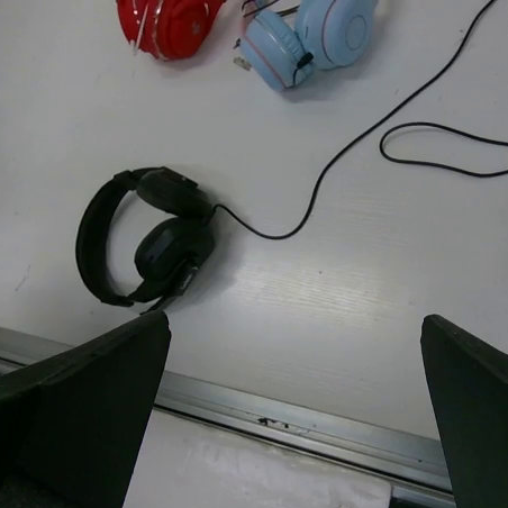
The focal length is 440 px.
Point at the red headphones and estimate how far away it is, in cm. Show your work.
Location: (169, 28)
Opposite edges: (123, 30), (209, 30)
Span in pixels = 209 - 123 = 86 px
Real span ≈ 10.6 cm
Distance from the camera = focal length · real span / span in pixels = 440 · 10.6 / 86 = 54.2 cm
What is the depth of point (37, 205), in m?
0.62
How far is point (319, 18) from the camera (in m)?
0.43
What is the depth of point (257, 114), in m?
0.53
